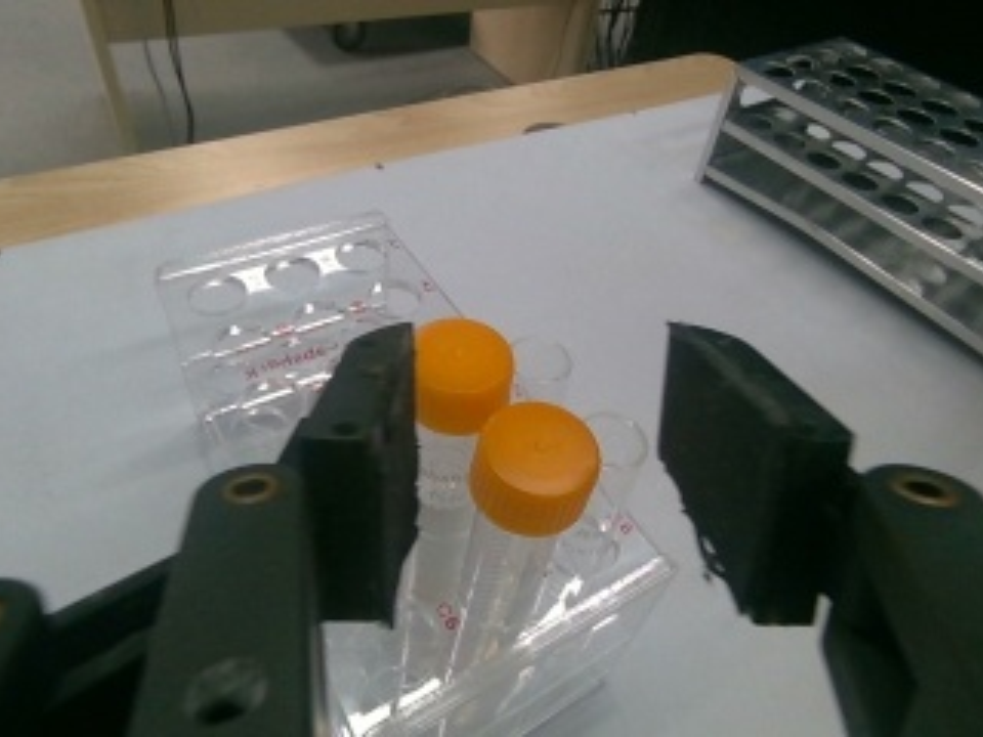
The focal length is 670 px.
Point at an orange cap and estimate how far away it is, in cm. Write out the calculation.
Location: (532, 471)
Edges: (513, 532), (555, 407)
Apparent span = √((555 − 513)² + (532 − 407)²) = 132 px
Physical span ≈ 2.2 cm
Distance from the camera = focal length × physical span ÷ apparent span = 670 × 2.2 ÷ 132 = 11.2 cm
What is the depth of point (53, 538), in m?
0.217
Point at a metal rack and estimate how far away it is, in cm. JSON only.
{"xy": [886, 130], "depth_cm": 33.1}
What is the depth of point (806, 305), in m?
0.340
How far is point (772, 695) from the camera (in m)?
0.204
